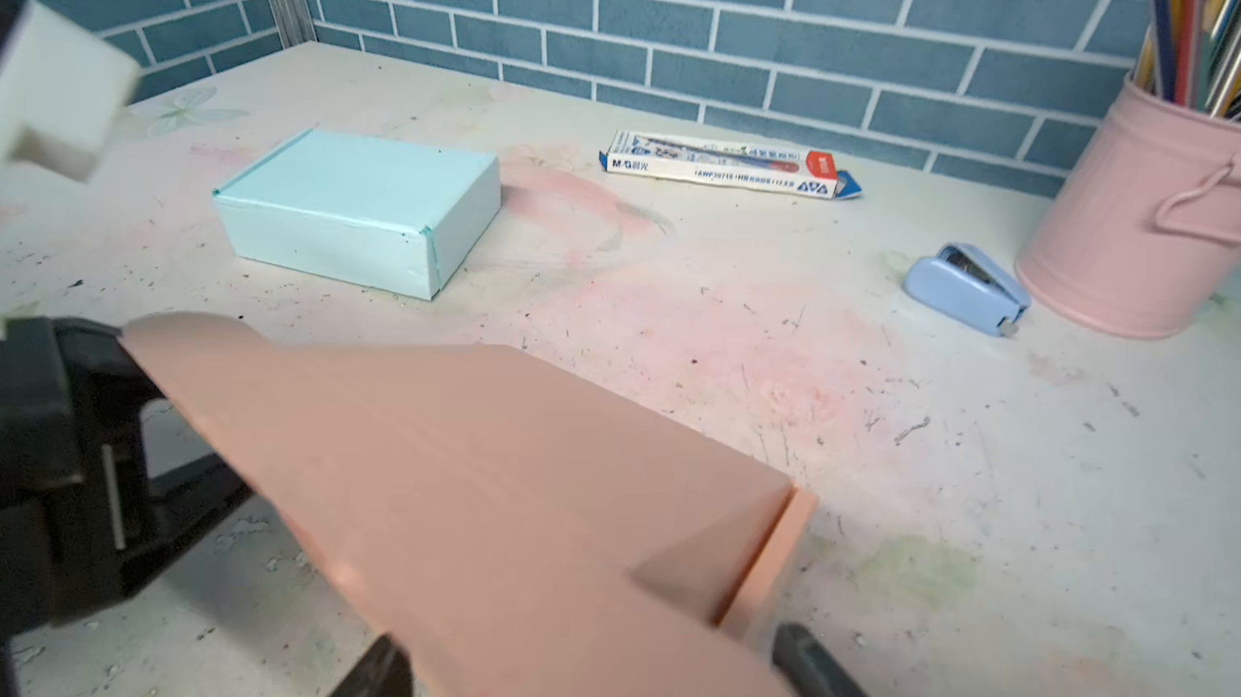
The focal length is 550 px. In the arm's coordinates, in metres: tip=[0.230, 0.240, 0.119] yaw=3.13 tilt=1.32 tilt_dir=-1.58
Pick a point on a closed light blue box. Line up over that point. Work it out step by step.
Closed light blue box: at (362, 212)
Spot straight below the gripper: below the image
Offset right in the image ~ -0.130 m
Offset up in the image ~ 0.264 m
Image right, in the arm's axes = (cos(yaw), sin(yaw)) = (cos(3.13), sin(3.13)) = (-1.000, 0.012)
Image up, in the arm's axes = (-sin(yaw), cos(yaw)) = (-0.012, -1.000)
Move = offset right * image right + offset up * image up = -0.130 * (-1.000, 0.012) + 0.264 * (-0.012, -1.000) = (0.127, -0.266) m
Goal = tip + move = (0.230, 0.240) + (0.127, -0.266) = (0.357, -0.026) m
Length of the move = sqrt(0.127**2 + (-0.266)**2) = 0.295 m
Lined up already (within 0.02 m)? 0.295 >= 0.02, so no
